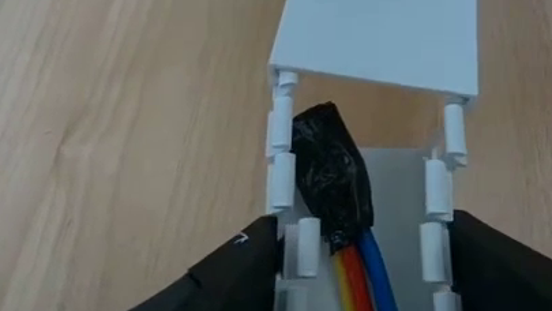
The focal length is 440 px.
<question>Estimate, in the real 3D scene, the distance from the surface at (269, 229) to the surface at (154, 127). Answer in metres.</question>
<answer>0.081 m</answer>
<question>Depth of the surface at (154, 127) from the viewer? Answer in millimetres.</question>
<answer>160 mm</answer>
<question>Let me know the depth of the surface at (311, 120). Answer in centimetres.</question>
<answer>12.1 cm</answer>
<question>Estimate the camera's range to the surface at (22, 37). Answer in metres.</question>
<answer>0.181 m</answer>
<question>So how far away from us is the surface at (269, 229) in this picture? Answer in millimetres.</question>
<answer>94 mm</answer>
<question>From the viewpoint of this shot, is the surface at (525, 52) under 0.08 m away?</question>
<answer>no</answer>
